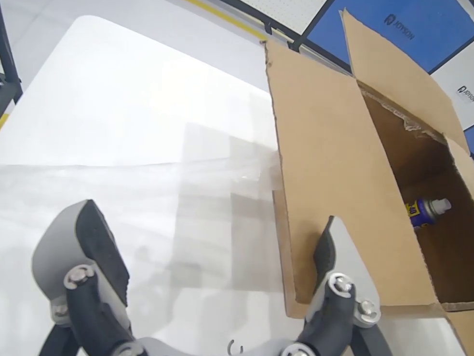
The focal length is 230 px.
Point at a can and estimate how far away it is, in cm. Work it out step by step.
Position in the image: (423, 212)
Edges: (426, 199), (434, 223)
Apparent size = √((434 − 426)² + (223 − 199)²) = 25 px
Actual size ≈ 3.8 cm
Depth = focal length × actual size ÷ apparent size = 230 × 3.8 ÷ 25 = 35.0 cm
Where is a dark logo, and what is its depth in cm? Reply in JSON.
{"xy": [391, 20], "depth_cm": 189.5}
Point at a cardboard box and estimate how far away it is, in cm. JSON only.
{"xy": [376, 140], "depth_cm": 20.0}
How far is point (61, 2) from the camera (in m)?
1.197
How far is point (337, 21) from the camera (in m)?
1.976
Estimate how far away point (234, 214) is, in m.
0.308
